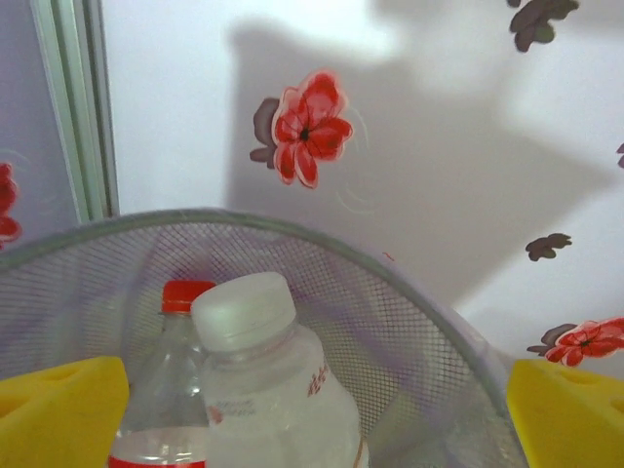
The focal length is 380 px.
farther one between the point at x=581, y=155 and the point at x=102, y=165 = the point at x=102, y=165
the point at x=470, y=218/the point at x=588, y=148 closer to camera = the point at x=588, y=148
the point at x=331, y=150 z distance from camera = 0.358 meters
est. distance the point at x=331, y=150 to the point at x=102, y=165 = 0.251 meters
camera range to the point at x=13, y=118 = 0.309 meters
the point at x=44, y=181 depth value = 0.373 meters
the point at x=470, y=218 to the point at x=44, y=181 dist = 0.421 meters
